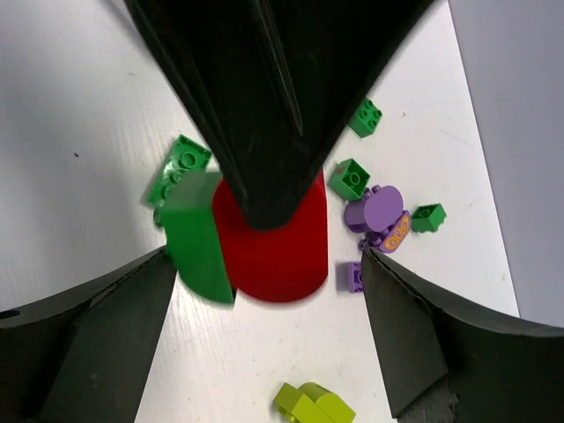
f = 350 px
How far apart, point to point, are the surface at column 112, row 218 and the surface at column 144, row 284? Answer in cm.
17.0 cm.
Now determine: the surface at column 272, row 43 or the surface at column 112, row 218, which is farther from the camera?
The surface at column 112, row 218.
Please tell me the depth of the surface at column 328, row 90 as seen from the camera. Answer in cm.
8.1 cm.
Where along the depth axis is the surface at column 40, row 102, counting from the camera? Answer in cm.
24.8 cm.
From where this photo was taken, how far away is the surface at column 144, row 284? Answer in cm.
11.7 cm.
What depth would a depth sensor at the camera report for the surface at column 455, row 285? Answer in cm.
46.9 cm.
